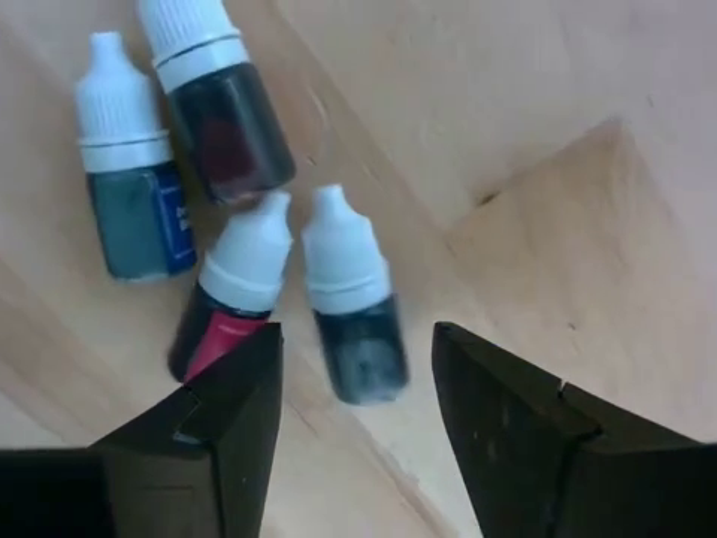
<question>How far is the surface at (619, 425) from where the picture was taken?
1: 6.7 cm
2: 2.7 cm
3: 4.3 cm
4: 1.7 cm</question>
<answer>1</answer>
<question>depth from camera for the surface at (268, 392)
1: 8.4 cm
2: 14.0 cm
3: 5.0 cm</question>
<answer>1</answer>
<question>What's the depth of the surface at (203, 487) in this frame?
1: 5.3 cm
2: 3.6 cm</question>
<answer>1</answer>
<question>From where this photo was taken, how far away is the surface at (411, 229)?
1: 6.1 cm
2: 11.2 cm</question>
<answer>2</answer>
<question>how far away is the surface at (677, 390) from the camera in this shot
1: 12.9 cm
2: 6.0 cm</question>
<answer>1</answer>
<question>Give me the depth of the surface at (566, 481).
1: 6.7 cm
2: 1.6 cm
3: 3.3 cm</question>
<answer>1</answer>
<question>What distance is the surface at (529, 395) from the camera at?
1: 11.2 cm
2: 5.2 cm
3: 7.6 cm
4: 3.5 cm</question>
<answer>3</answer>
